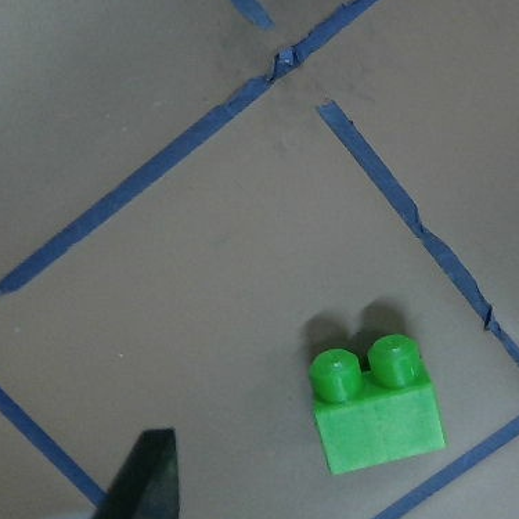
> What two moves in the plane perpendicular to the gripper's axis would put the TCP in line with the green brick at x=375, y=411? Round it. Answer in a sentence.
To line the gripper up with the green brick at x=375, y=411 in its own frame, it should move 1 cm to the right and 6 cm down.
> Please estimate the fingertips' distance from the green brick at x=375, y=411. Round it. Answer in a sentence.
The gap between the jaw tips and the green brick at x=375, y=411 is about 17 cm.
